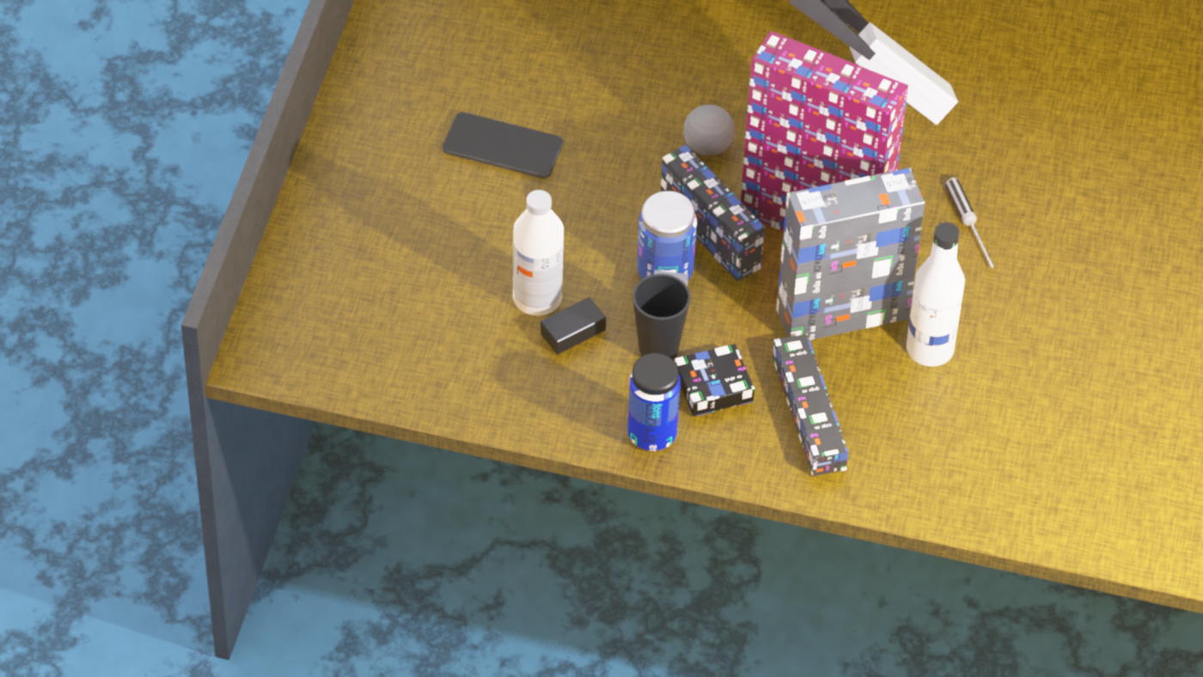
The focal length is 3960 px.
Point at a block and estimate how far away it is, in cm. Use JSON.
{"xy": [573, 326], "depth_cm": 494.7}
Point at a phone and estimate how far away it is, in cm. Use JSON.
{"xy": [503, 144], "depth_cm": 514.9}
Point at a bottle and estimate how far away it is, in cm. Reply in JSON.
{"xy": [538, 257], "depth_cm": 489.7}
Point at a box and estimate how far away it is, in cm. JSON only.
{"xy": [716, 213], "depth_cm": 498.7}
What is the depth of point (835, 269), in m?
4.873
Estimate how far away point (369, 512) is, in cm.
555.5
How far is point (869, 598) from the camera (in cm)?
548.6
